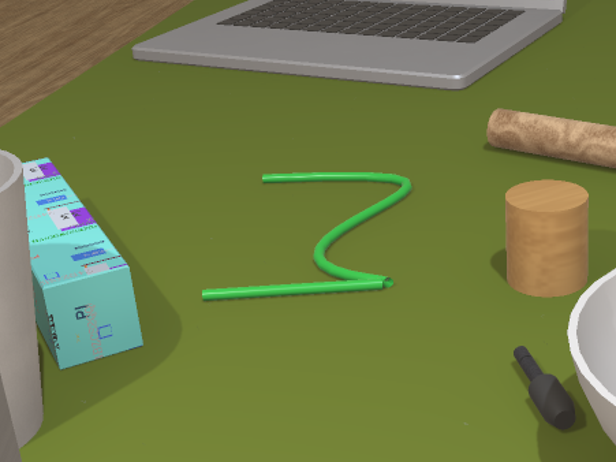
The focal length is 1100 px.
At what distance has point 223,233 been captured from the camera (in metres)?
0.622

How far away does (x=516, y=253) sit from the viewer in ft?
1.696

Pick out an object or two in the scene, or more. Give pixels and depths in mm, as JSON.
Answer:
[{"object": "cylinder", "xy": [547, 237], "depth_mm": 504}, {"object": "plug", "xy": [547, 392], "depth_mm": 421}]

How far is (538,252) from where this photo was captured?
50.8 centimetres

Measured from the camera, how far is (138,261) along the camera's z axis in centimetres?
59.8

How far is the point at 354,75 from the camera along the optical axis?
2.840 ft

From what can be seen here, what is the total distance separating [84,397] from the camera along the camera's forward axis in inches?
18.81

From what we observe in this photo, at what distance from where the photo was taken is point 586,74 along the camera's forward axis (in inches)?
32.79

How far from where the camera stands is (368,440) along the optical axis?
0.426 meters
